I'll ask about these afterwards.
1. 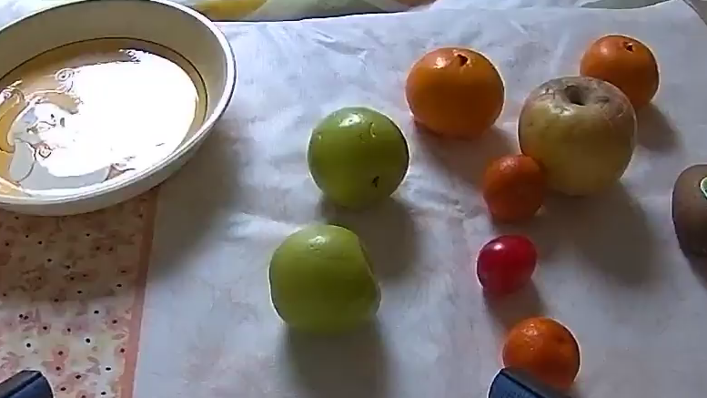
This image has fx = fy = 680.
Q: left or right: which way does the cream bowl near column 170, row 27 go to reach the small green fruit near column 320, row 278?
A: Right
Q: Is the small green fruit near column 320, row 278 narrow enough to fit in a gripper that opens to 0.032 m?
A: No
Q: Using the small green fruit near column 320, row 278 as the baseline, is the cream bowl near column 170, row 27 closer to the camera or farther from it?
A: Farther
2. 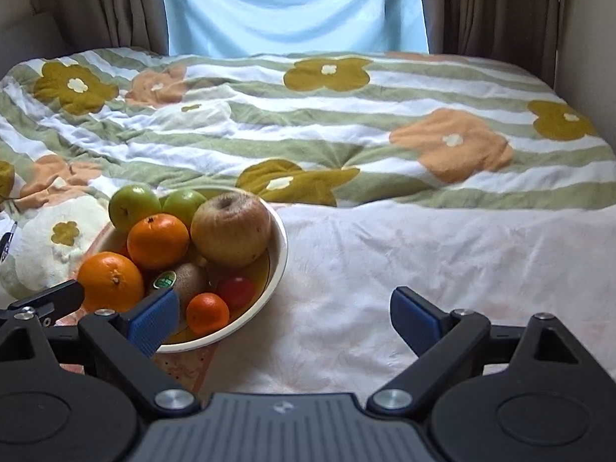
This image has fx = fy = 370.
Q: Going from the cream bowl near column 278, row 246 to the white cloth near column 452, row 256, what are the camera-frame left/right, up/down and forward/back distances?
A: 0.167 m to the right, 0.013 m down and 0.002 m back
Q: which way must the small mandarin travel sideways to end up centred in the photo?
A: Right
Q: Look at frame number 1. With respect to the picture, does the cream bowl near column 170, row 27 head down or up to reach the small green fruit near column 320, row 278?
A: Down
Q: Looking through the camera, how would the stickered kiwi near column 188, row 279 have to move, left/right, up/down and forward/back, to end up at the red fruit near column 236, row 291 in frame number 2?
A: 0.041 m to the right, 0.010 m down and 0.001 m forward
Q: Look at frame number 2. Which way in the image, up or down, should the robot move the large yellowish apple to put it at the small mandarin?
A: Down
